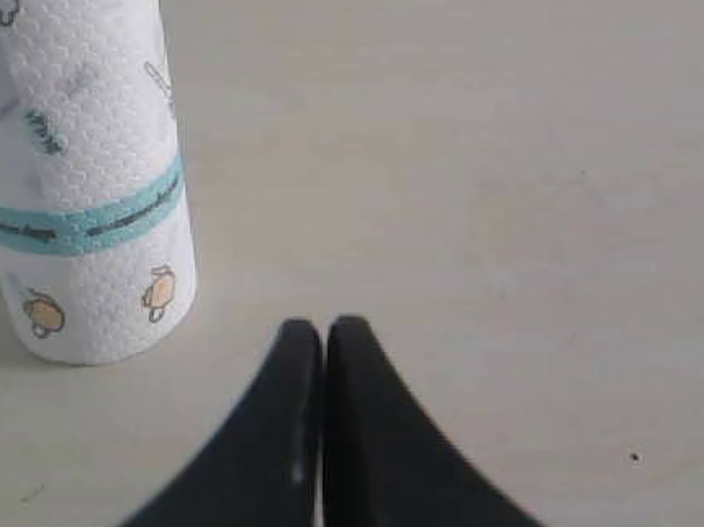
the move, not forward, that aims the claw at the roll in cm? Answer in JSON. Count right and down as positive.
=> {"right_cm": -8.9, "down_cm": -0.3}
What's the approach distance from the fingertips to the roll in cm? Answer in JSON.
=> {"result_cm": 16.1}
